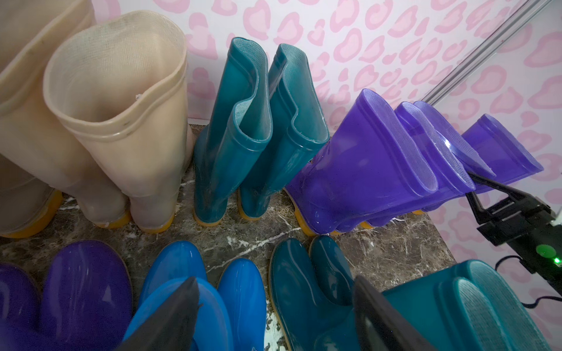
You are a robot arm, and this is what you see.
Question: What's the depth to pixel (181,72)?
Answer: 18.1 centimetres

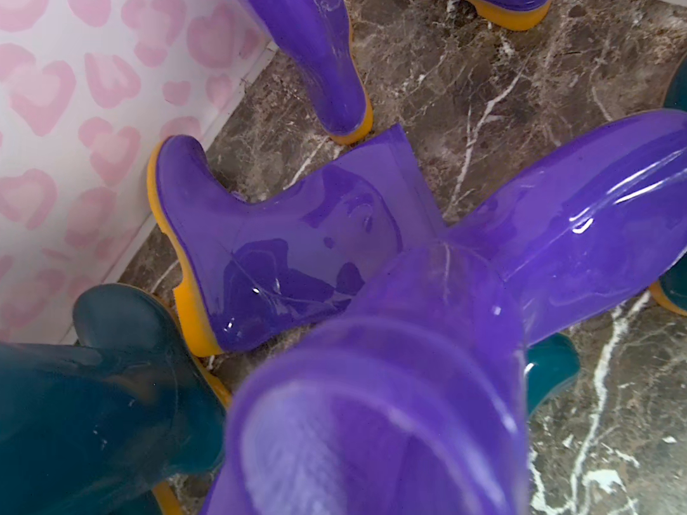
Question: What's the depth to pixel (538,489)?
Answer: 34.7 centimetres

